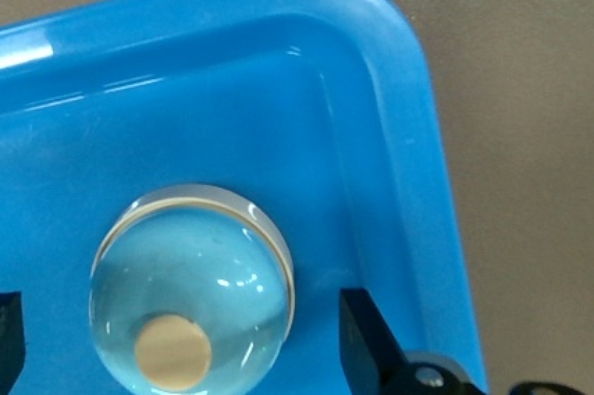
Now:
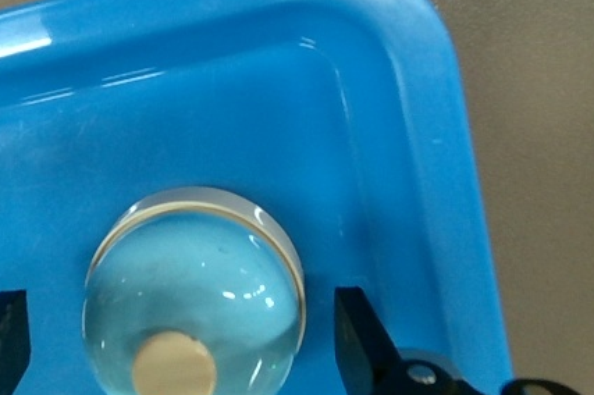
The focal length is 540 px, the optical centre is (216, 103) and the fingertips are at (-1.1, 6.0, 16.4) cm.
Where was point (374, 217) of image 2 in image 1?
[356, 211]
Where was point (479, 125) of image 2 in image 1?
[453, 126]
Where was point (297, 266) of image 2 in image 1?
[286, 256]
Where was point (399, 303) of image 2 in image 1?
[380, 290]
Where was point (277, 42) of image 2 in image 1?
[267, 50]
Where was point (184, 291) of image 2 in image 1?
[182, 279]
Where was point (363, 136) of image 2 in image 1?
[346, 137]
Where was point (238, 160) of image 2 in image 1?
[232, 159]
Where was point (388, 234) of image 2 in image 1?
[369, 226]
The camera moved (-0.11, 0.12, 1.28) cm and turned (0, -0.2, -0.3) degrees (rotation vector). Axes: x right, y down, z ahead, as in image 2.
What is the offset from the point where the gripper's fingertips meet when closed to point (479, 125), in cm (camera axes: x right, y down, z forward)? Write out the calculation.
In image 1: (453, 126)
Lens distortion: small
Without the rotation = (453, 126) rotated by (0, 0.2, 0.3) degrees = (455, 127)
Shift in x = 455 - 479 = -24 px
Pixels from centre = 455 - 216 = 239 px
Depth = (focal length × move right - pixels from centre × move ahead) / shift = (540 × (-0.11) - 239 × 1.28) / (-24) = (-59.4 - 305.92) / (-24) = -365.32 / (-24) = 15.2 cm
Right of the camera = (x - centre x) × depth / focal length = (479 - 216) × 15.2 / 540 = 7.4 cm
Down from the camera = (y - centre y) × depth / focal length = (125 - 103) × 15.2 / 540 = 0.6 cm
Offset = (right, down, depth) - fingertips = (7.4, 0.6, 15.2) - (-1.1, 6.0, 16.4) = (8.5, -5.4, -1.2) cm
Would closing now pinch that exact spot? no
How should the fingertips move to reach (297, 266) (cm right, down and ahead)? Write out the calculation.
In image 1: (286, 256)
Lens distortion: small
Without the rotation = (286, 256) rotated by (0, 0.2, 0.3) degrees = (287, 256)
Shift in x = 287 - 297 = -10 px
Pixels from centre = 287 - 216 = 71 px
Depth = (focal length × move right - pixels from centre × move ahead) / shift = (540 × (-0.11) - 71 × 1.28) / (-10) = (-59.4 - 90.88) / (-10) = -150.28 / (-10) = 15.0 cm
Right of the camera = (x - centre x) × depth / focal length = (297 - 216) × 15.0 / 540 = 2.2 cm
Down from the camera = (y - centre y) × depth / focal length = (266 - 103) × 15.0 / 540 = 4.5 cm
Offset = (right, down, depth) - fingertips = (2.2, 4.5, 15.0) - (-1.1, 6.0, 16.4) = (3.3, -1.5, -1.4) cm
Would closing now pinch that exact spot? maybe
